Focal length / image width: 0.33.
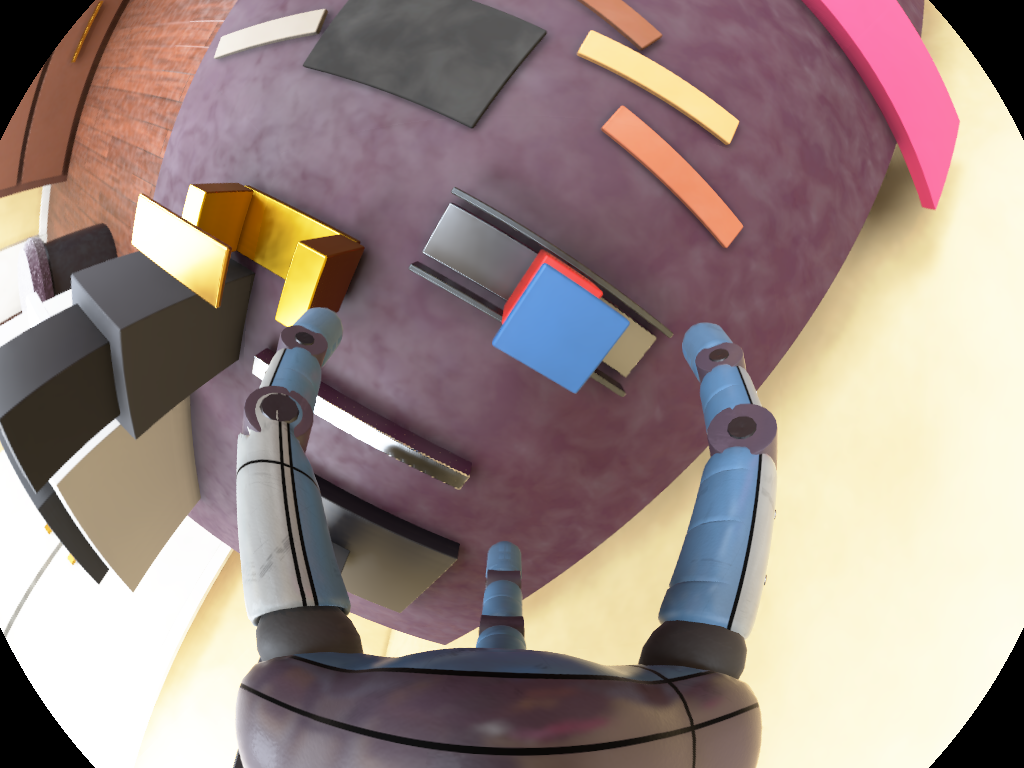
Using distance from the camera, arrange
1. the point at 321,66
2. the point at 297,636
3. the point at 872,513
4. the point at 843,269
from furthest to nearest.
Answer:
1. the point at 843,269
2. the point at 872,513
3. the point at 321,66
4. the point at 297,636

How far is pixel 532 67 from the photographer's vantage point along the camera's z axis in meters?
0.202

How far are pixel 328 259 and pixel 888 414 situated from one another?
0.700 m

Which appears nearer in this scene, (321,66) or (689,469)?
(321,66)

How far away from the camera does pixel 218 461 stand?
0.416m

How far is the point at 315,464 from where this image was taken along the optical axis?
40.1 cm

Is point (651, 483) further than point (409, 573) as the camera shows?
No

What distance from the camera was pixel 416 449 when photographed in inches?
13.81

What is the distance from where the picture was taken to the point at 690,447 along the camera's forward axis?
37.6cm

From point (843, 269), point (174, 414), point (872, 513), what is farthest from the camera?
point (843, 269)

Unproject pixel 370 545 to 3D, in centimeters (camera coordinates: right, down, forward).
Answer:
(-20.6, 23.5, 43.1)

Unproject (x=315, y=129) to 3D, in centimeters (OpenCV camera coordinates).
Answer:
(-18.5, -24.0, 22.1)

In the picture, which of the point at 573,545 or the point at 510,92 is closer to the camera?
the point at 510,92

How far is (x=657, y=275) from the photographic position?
0.286 meters

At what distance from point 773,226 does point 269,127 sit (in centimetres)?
52.3

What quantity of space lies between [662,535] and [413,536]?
1.622 feet

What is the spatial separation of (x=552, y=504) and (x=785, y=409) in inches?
18.17

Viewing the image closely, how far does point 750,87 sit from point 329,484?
2.257 ft

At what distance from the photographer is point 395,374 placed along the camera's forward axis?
0.337 metres

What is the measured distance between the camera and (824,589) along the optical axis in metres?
0.262

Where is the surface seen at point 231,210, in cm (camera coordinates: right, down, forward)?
(-26.8, -16.6, 21.8)

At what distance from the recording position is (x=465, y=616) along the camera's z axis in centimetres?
58.8

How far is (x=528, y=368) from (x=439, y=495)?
0.209 metres
